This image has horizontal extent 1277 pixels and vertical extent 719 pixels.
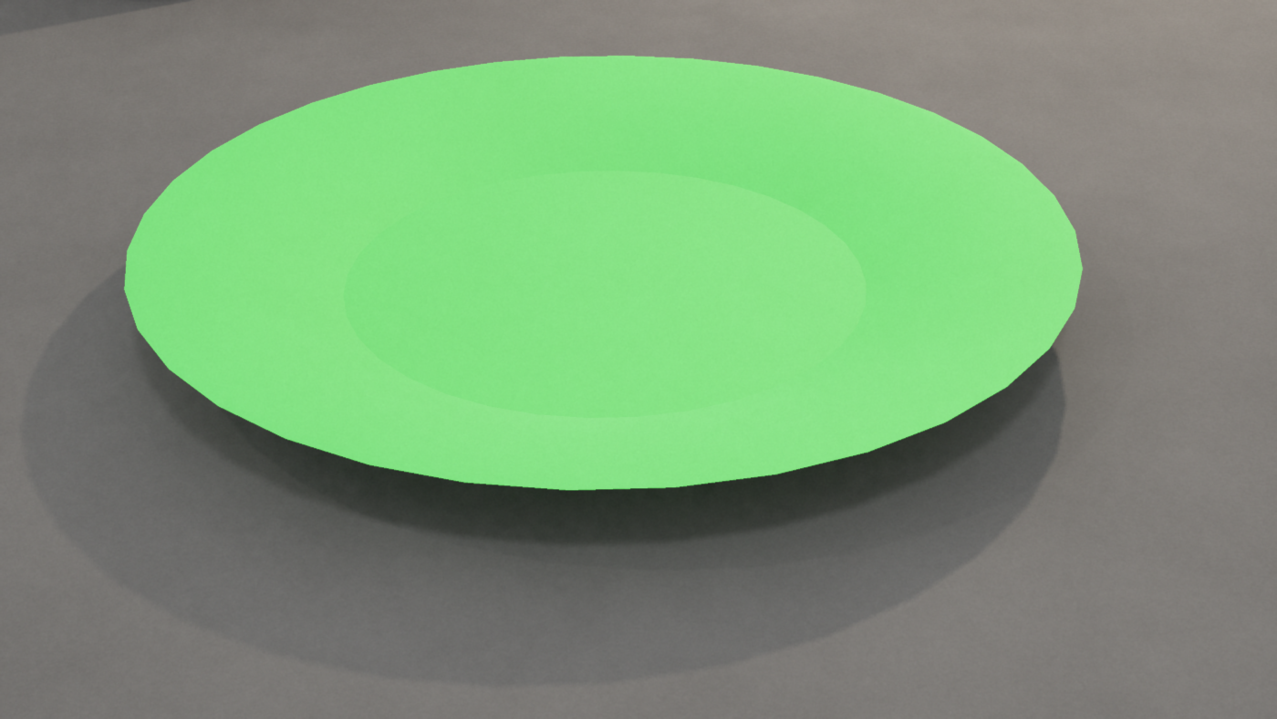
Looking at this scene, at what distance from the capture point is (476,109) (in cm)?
40.1

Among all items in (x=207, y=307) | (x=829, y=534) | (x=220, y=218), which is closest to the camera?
(x=829, y=534)

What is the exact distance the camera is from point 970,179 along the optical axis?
36.4 cm

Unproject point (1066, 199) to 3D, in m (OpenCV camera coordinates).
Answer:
(0.096, -0.036, 0.388)

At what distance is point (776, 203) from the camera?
0.377 metres

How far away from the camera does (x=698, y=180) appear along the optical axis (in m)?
0.387

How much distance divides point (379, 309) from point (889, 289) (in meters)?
0.100

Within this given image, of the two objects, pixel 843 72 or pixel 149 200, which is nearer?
pixel 149 200

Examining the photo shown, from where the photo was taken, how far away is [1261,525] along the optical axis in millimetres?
281

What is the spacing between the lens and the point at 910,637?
0.844ft

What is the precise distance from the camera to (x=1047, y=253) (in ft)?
1.085

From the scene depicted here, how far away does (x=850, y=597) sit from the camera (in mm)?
265

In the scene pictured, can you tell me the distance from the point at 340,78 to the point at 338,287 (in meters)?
0.125

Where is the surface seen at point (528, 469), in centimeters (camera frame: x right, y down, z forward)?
(-1.7, 1.7, 26.8)

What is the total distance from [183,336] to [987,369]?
0.140m

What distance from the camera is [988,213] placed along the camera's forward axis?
0.351 meters

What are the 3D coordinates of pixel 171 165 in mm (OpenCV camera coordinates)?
(-109, -45, 404)

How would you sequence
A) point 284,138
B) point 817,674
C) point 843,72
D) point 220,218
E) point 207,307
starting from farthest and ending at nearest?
point 843,72, point 284,138, point 220,218, point 207,307, point 817,674

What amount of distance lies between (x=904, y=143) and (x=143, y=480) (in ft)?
0.593

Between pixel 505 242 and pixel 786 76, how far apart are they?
0.089m

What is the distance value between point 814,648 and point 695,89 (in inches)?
7.34

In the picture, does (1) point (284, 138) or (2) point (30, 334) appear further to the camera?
(1) point (284, 138)

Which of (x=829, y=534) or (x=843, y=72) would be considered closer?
(x=829, y=534)
